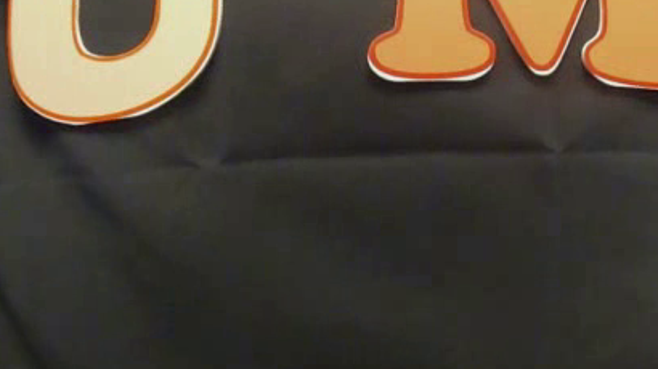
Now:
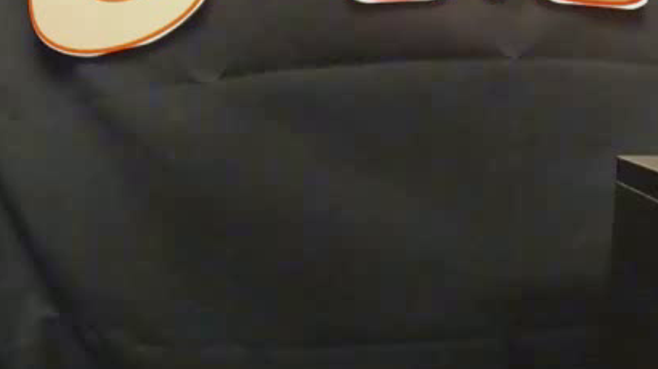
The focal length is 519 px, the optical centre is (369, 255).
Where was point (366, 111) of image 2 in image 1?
[388, 209]
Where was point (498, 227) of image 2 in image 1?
[526, 338]
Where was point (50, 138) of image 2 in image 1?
[33, 212]
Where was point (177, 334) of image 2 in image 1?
out of view
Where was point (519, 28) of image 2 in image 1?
[565, 115]
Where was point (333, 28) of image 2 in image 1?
[354, 109]
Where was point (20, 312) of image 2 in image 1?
out of view
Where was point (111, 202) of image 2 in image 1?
[100, 291]
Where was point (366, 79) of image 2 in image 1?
[390, 172]
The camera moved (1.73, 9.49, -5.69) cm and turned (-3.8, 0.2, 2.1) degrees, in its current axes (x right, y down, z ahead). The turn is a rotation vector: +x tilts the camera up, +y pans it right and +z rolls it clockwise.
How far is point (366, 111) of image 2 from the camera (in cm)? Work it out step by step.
In image 1: (388, 209)
Lens distortion: too large to triangulate
Estimated depth: about 53.5 cm
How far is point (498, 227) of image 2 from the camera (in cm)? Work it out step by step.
In image 1: (526, 338)
Lens distortion: too large to triangulate
Estimated depth: about 57.5 cm
